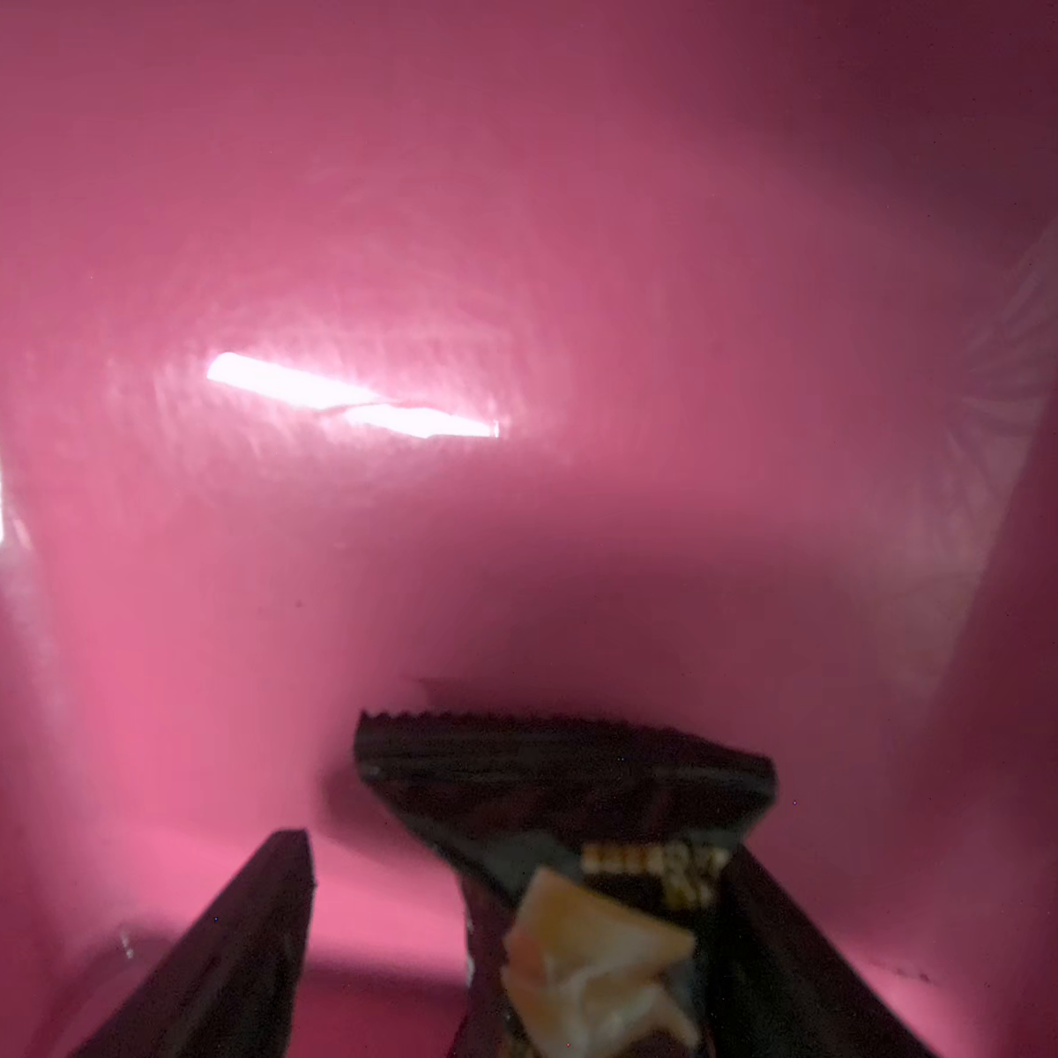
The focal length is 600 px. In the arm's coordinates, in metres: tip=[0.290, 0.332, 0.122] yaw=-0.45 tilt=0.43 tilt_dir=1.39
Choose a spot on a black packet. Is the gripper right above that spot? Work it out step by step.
Black packet: pixel (590, 821)
Spot straight below the gripper: (499, 859)
Gap right in the picture ≈ 0.014 m
Gap up in the picture ≈ 0.017 m
Picture right, in the arm's axes = (cos(yaw), sin(yaw)) = (cos(-0.45), sin(-0.45)) = (0.900, -0.435)
Picture up, in the arm's axes = (-sin(yaw), cos(yaw)) = (0.435, 0.900)
Move = gap right * picture right + gap up * picture up = 0.014 * (0.900, -0.435) + 0.017 * (0.435, 0.900) = (0.020, 0.009) m
New position = tip + move = (0.290, 0.332) + (0.020, 0.009) = (0.310, 0.341) m
Length of the move = sqrt(0.020^2 + 0.009^2) = 0.022 m
Lined up (within 0.02 m)? 0.022 >= 0.02, so no
